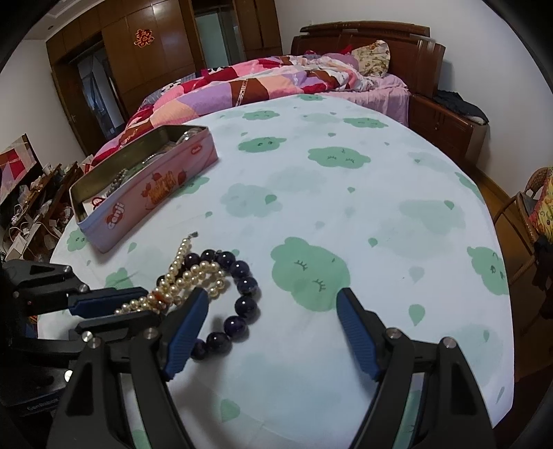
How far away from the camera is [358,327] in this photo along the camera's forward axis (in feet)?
0.27

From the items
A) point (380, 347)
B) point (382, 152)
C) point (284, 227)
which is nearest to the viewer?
point (380, 347)

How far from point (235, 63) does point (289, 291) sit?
3925 mm

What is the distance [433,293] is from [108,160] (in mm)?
425

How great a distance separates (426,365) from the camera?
54mm

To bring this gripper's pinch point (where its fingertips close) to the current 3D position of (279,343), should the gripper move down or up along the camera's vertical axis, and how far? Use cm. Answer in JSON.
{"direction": "down", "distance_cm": 2.5}

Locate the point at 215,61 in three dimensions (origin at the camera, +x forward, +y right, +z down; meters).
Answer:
(2.800, -0.987, -3.184)

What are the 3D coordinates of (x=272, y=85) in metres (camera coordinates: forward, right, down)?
(0.883, 0.015, -0.770)

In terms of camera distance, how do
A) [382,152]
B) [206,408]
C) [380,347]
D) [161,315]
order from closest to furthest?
[380,347] < [206,408] < [161,315] < [382,152]

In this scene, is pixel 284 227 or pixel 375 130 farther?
pixel 375 130

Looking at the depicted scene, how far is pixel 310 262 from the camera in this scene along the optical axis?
14.5cm

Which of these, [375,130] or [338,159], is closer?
[338,159]

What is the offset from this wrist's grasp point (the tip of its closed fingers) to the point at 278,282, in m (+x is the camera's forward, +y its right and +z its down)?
(0.009, 0.005, -0.006)

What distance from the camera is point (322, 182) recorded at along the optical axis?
199 mm

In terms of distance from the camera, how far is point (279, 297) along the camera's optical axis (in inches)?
5.15

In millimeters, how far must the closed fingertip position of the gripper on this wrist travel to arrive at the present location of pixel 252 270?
26

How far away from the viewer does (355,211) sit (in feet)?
0.55

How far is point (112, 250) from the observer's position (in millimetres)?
184

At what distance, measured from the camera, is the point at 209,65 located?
9.162 feet

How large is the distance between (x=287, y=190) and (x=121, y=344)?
18.0 cm

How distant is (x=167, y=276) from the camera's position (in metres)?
0.14

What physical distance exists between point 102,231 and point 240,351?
0.605 feet

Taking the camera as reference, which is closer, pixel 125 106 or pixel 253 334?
pixel 253 334

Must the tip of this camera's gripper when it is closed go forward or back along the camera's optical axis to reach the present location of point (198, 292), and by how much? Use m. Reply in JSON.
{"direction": "back", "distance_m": 0.021}

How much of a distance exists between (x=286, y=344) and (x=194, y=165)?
0.740ft

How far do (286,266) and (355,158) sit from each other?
15.6 cm

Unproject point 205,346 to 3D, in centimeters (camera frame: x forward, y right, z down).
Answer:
(10.9, -3.8, 6.5)
